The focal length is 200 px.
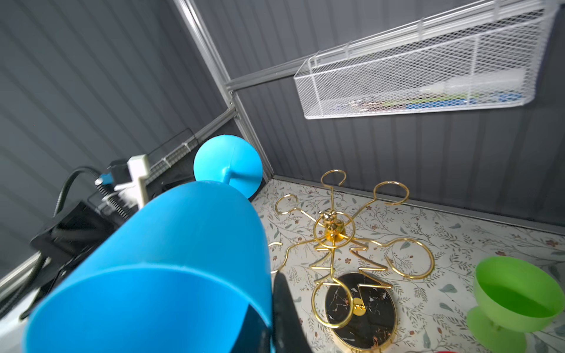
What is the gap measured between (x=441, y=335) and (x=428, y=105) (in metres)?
0.420

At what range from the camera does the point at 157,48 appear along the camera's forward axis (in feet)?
2.184

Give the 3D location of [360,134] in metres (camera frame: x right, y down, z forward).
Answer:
(0.272, -0.115, 0.623)

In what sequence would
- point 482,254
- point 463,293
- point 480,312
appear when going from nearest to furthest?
point 480,312, point 463,293, point 482,254

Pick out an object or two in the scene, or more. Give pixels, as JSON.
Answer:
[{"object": "rack stand green glasses", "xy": [516, 293]}, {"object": "wine glass rack", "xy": [331, 227]}, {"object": "blue wine glass", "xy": [171, 259]}]

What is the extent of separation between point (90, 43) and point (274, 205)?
772 mm

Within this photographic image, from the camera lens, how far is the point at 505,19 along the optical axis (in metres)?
0.305

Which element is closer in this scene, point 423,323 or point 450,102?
point 450,102

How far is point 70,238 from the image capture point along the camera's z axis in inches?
10.61

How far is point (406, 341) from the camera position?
40.6cm

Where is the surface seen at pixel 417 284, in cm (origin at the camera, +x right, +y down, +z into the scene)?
(34.1, 24.7, 46.8)

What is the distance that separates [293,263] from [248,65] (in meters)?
0.666

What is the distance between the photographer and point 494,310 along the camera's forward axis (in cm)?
28.9

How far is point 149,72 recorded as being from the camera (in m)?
0.659

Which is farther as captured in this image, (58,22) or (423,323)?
(58,22)

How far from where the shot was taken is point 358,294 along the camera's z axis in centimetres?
48.3

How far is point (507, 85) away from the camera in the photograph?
0.975ft

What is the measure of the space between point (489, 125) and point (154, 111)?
91.6 cm
